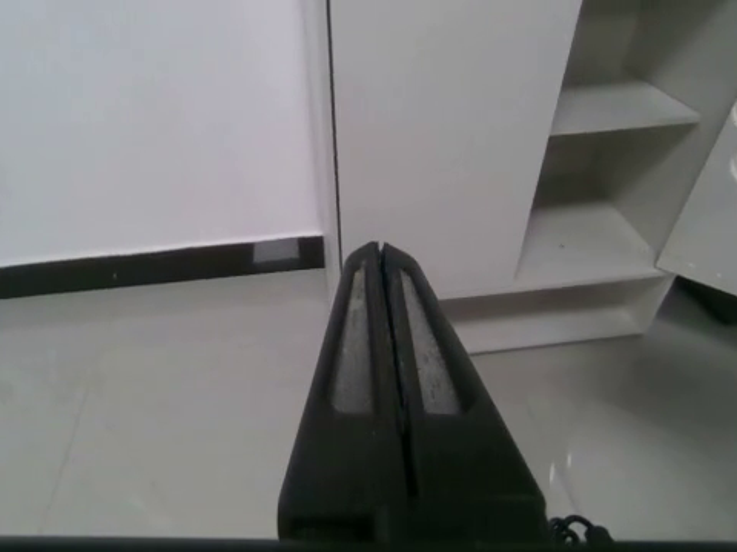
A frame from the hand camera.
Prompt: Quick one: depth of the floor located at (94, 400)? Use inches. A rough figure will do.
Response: ~27 in.

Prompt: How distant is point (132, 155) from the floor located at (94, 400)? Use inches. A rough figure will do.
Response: ~14 in.

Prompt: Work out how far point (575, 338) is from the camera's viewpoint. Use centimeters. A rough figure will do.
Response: ~79 cm.

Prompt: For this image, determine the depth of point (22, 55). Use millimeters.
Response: ~612 mm.

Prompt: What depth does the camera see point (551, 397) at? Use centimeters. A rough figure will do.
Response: ~72 cm.

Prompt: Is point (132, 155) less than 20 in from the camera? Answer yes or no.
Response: No.

